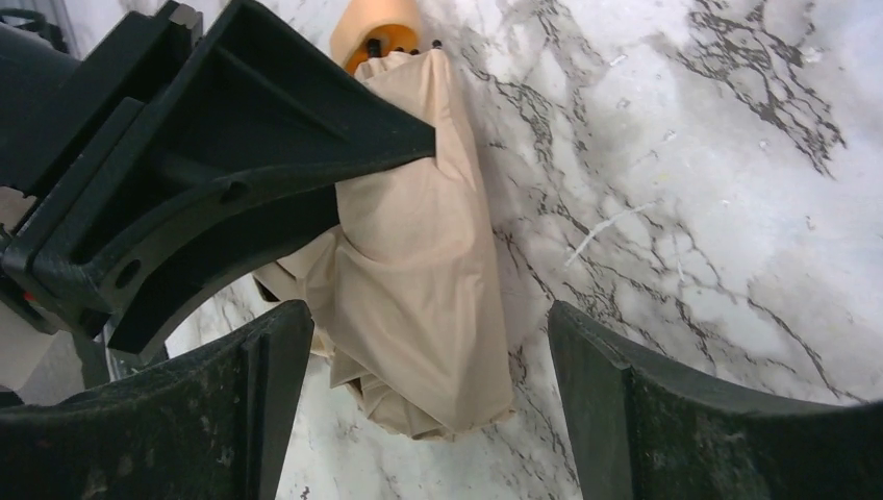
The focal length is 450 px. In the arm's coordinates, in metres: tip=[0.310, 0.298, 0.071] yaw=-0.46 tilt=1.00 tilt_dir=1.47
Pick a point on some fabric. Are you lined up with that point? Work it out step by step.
Fabric: pixel (394, 278)
Spot straight below the gripper: (428, 309)
Offset right in the picture: about -0.012 m
Offset up in the picture: about 0.010 m
Picture right, in the arm's axes = (cos(yaw), sin(yaw)) = (cos(-0.46), sin(-0.46)) = (0.896, -0.444)
Picture up, in the arm's axes = (-sin(yaw), cos(yaw)) = (0.444, 0.896)
Move = offset right * picture right + offset up * picture up = -0.012 * (0.896, -0.444) + 0.010 * (0.444, 0.896) = (-0.006, 0.014) m
Target = tip + move = (0.310, 0.298) + (-0.006, 0.014) = (0.304, 0.312) m
Length of the move = sqrt((-0.006)^2 + 0.014^2) = 0.015 m
Lined up (within 0.02 m)? 0.015 < 0.02, so yes
